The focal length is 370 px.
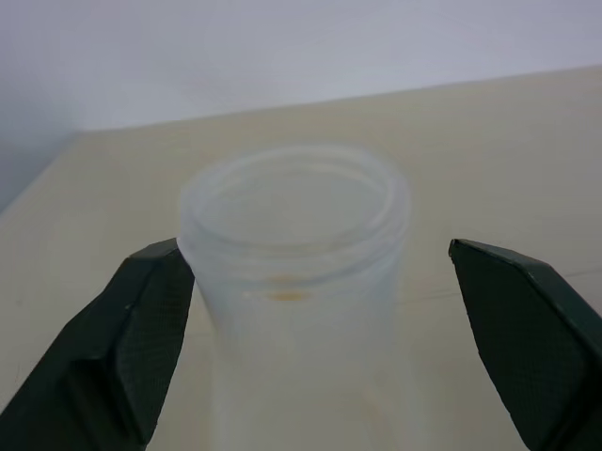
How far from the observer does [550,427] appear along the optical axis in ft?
0.209

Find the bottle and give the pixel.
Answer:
[296, 283]

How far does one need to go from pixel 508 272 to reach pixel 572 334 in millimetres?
18

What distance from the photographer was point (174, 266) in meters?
0.080

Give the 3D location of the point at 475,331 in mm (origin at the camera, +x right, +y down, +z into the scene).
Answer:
(42, 25, 89)

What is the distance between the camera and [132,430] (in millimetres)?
64

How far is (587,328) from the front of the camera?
0.194 ft

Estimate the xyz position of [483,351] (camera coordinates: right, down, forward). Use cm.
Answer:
(4.2, 2.8, 8.4)

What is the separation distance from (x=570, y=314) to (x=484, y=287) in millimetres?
23

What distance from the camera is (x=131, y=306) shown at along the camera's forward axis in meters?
0.063

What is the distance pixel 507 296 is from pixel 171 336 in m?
0.069

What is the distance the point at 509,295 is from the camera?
74 millimetres

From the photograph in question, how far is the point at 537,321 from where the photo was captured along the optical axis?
0.216 feet

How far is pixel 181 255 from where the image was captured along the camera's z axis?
85 mm
